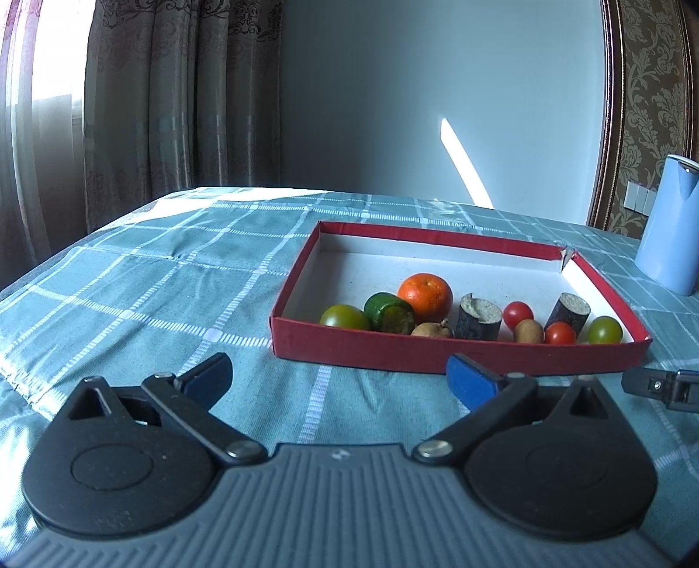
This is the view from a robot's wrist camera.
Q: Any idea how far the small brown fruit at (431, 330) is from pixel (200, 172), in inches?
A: 39 in
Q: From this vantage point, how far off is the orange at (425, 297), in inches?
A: 9 in
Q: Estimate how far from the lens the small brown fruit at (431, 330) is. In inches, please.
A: 8 in
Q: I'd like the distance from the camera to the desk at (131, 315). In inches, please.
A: 9 in
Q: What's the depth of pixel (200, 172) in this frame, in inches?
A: 37 in
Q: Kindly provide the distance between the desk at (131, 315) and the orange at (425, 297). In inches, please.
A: 10 in
